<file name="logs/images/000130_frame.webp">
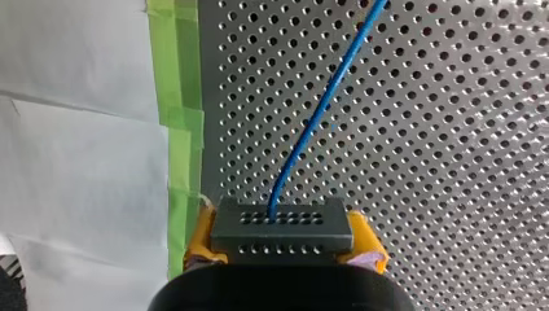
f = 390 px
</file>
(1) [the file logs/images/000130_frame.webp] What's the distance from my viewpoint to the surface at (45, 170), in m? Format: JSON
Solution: {"answer_m": 0.511}
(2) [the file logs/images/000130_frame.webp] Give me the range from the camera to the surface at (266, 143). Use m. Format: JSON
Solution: {"answer_m": 0.432}
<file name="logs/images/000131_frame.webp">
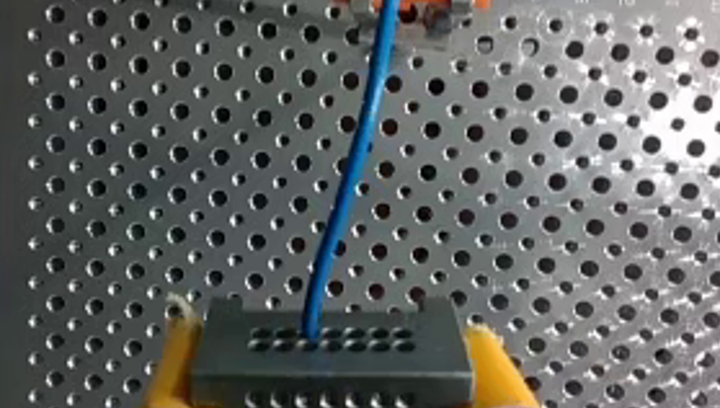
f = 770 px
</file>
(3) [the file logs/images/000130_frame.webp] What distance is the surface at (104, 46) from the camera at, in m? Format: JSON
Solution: {"answer_m": 0.409}
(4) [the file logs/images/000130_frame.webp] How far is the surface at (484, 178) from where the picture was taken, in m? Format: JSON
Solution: {"answer_m": 0.412}
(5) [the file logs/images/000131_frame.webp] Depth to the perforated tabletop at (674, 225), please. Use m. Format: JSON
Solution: {"answer_m": 0.373}
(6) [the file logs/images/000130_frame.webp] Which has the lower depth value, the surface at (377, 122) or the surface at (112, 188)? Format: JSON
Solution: {"answer": "surface at (377, 122)"}
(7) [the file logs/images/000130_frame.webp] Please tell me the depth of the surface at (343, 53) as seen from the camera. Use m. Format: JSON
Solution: {"answer_m": 0.374}
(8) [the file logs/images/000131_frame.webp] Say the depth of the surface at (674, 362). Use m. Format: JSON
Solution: {"answer_m": 0.384}
